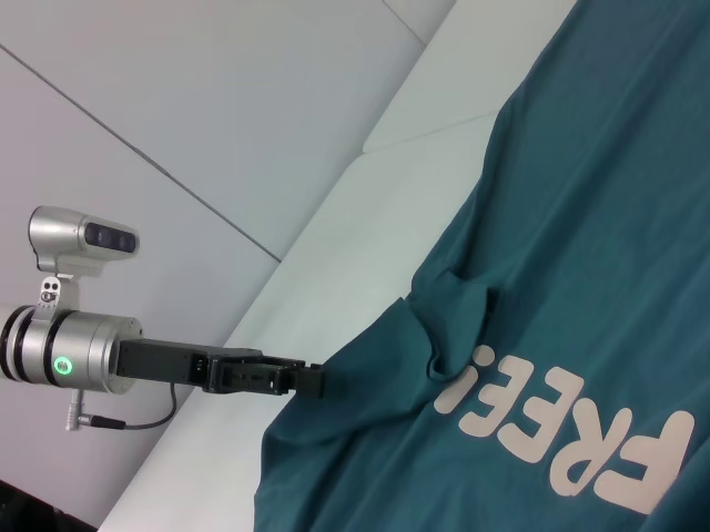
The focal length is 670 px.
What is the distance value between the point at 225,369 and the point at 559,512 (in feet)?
0.81

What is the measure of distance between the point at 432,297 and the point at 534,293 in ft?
0.28

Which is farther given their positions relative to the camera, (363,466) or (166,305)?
(166,305)

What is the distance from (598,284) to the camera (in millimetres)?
388

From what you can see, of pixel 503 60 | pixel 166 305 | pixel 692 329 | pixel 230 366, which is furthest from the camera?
pixel 166 305

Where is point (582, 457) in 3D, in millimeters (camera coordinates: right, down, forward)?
(106, 90, 324)

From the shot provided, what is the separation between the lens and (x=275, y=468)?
0.52 meters

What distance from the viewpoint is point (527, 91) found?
594mm

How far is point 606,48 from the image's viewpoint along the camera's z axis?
54.5 cm

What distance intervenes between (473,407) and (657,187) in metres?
0.17

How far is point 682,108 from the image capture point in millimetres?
426

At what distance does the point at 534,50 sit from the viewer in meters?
0.67

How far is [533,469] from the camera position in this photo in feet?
1.13

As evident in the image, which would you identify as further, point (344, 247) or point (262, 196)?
point (262, 196)

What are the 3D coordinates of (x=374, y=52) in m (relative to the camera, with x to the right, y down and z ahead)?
(0.018, -0.303, 0.943)

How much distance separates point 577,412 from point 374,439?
156 mm

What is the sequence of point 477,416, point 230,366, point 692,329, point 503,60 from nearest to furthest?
point 692,329
point 477,416
point 230,366
point 503,60

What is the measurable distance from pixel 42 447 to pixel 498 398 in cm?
61.4

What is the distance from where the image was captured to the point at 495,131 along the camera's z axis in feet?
1.90

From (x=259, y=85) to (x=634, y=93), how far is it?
53.2 centimetres

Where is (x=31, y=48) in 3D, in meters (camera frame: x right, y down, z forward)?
(-0.369, -0.248, 0.759)

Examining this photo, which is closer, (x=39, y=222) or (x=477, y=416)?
(x=477, y=416)

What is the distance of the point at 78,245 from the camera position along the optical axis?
0.50 m
